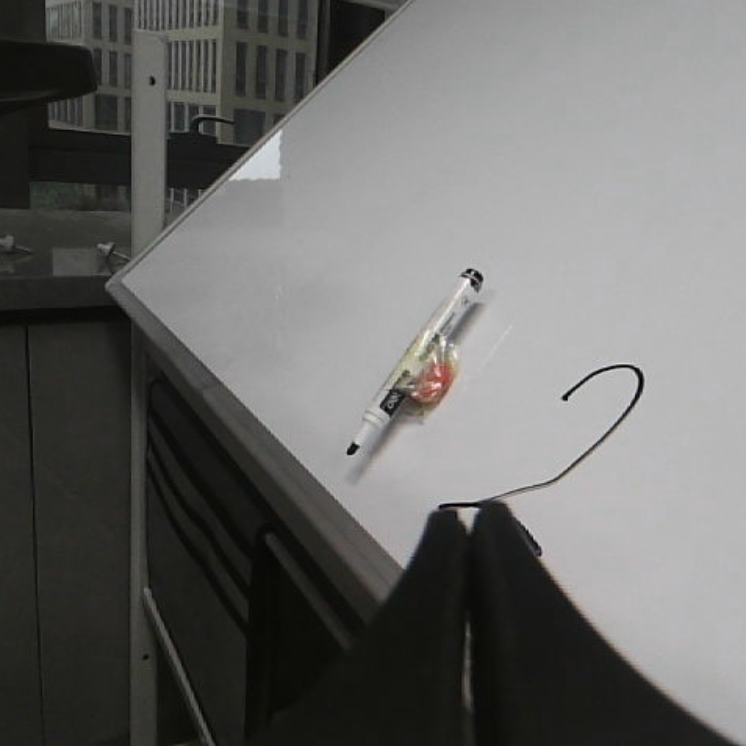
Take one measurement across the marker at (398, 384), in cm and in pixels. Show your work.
Real size ≈ 13.7 cm
Opposite edges: (350, 454), (478, 270)
Size in the image = √((478 - 350)² + (454 - 270)²) = 224 px
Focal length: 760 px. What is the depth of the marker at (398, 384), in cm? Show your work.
Depth = focal length · real size / size in the image = 760 · 13.7 / 224 = 46.5 cm
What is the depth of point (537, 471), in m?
0.382
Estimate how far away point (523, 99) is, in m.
0.664
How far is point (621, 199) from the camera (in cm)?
49.0
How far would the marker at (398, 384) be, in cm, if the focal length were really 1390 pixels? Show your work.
Depth = focal length · real size / size in the image = 1390 · 13.7 / 224 = 85.0 cm
